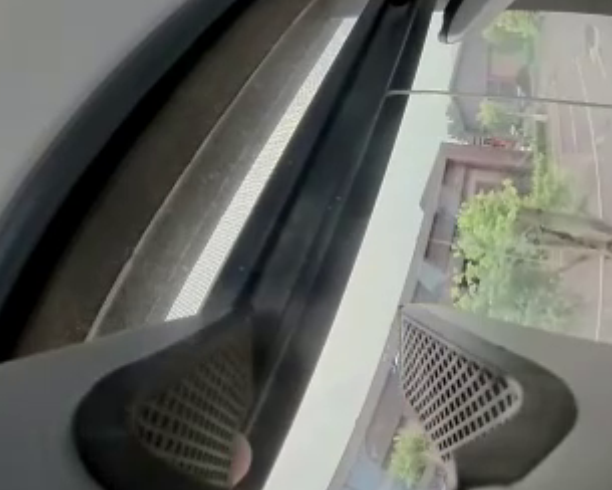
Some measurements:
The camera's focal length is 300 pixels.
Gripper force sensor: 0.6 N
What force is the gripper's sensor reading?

0.6 N

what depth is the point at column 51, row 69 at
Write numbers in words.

Twenty centimetres

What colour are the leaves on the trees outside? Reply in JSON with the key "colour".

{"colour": "green"}

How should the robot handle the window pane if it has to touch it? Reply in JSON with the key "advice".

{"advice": "Touch it gently and slowly, and avoid knocking or pressing hard on it, as it could crack or scratch."}

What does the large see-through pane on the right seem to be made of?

Glass, or clear plastic

